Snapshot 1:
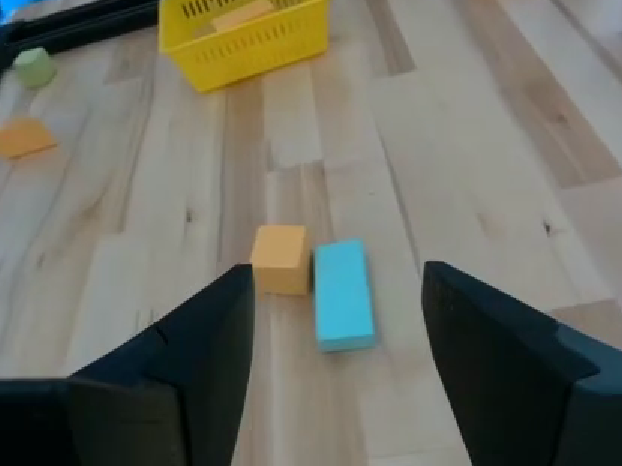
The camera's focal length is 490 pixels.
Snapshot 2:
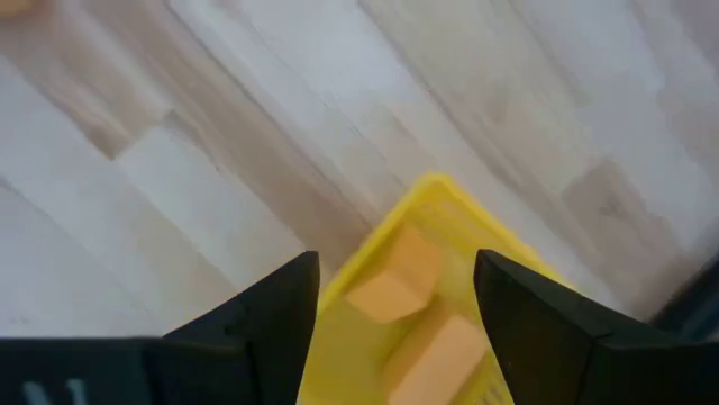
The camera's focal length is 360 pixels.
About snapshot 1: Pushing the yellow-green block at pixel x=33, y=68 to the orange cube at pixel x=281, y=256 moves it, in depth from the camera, closer
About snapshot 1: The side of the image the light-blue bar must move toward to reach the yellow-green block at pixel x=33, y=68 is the left.
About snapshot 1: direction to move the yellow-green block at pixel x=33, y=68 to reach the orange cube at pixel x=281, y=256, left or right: right
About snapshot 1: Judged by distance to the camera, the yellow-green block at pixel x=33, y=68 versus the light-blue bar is farther.
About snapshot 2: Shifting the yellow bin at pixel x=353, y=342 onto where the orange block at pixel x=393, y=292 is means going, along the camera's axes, 2 cm to the right, 4 cm up and 3 cm back.
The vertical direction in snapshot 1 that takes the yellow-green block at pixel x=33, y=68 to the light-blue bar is down.
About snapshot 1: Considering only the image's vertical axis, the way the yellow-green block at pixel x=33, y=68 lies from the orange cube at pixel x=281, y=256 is up.
